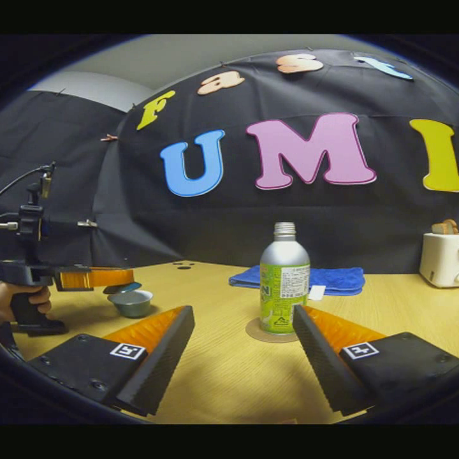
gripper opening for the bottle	2.4 inches.
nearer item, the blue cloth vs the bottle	The bottle.
